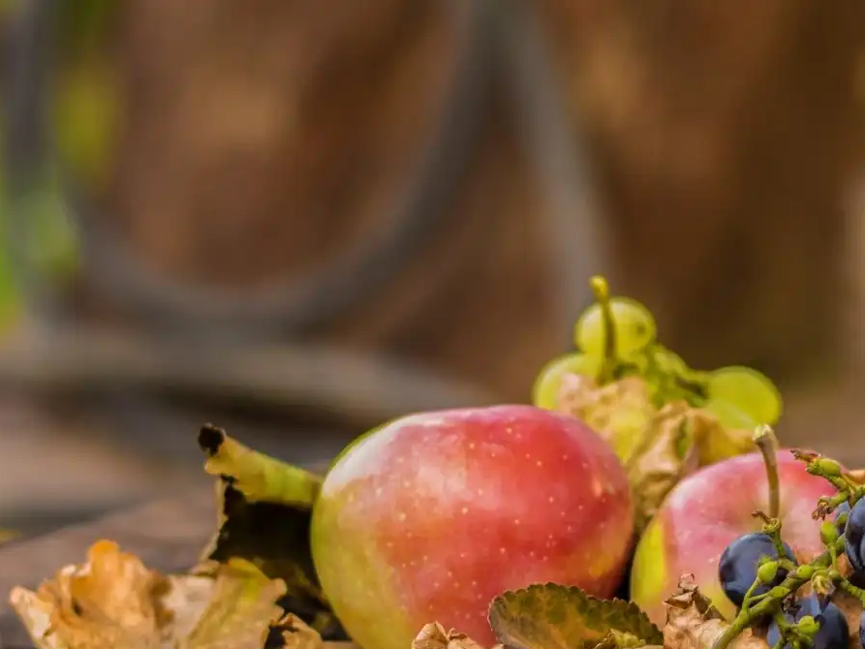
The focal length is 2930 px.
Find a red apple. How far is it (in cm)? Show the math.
Location: (464, 519)
Endpoints: (315, 560), (624, 475)
Size in pixels = √((624 - 315)² + (560 - 475)²) = 320 px
Actual size ≈ 7.4 cm
Depth = focal length · actual size / size in pixels = 2930 · 7.4 / 320 = 67.8 cm
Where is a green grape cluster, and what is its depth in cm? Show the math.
Location: (663, 371)
Endpoints: (573, 337), (782, 410)
Size in pixels = √((782 - 573)² + (410 - 337)²) = 221 px
Actual size ≈ 5.7 cm
Depth = focal length · actual size / size in pixels = 2930 · 5.7 / 221 = 75.6 cm
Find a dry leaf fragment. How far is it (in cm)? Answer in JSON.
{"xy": [169, 631], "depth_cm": 70.8}
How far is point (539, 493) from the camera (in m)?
0.68
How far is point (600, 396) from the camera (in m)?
0.74
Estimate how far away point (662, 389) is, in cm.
75.0
